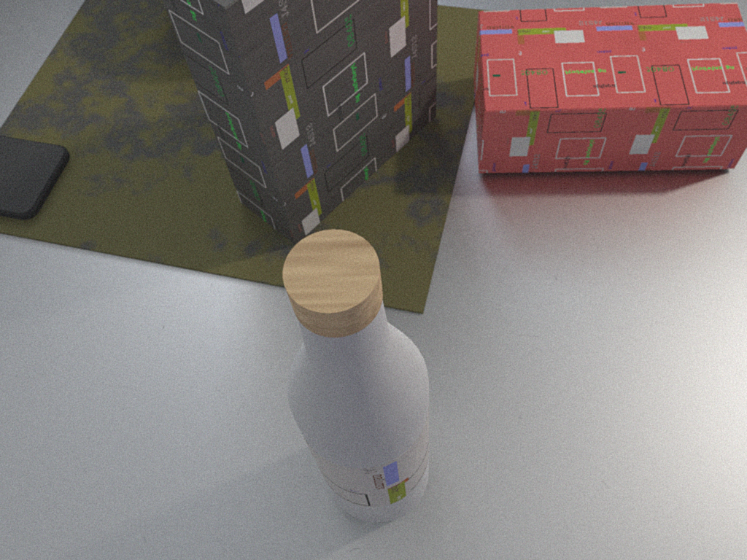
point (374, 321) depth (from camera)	9.0 inches.
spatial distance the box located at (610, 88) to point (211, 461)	13.8 inches.
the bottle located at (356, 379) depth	10.0 inches.
